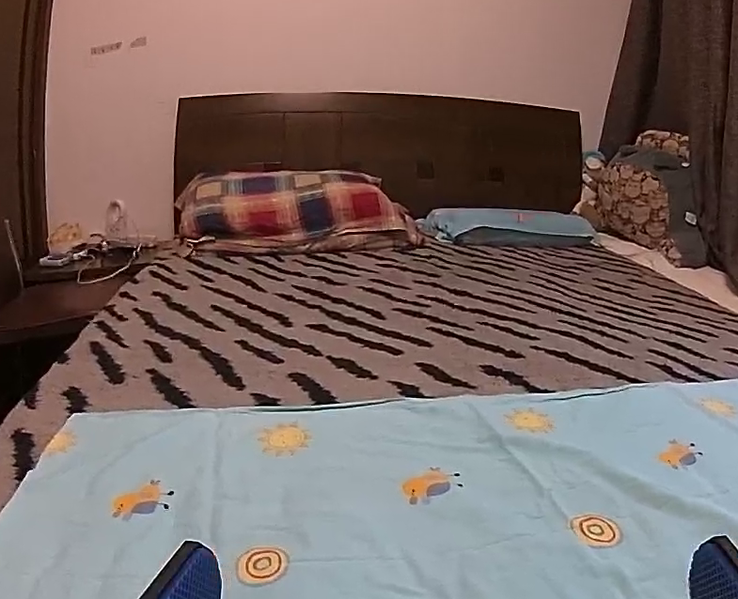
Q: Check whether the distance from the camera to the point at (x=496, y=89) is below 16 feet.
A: yes
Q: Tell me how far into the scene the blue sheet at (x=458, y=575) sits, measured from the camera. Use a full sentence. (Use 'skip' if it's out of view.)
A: The scene depth at the blue sheet at (x=458, y=575) is 1.4 feet.
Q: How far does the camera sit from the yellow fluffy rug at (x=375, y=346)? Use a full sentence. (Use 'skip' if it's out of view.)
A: skip
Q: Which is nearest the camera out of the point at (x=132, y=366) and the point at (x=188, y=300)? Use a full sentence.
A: Between the point at (x=132, y=366) and the point at (x=188, y=300), the one more in the foreground is the point at (x=132, y=366).
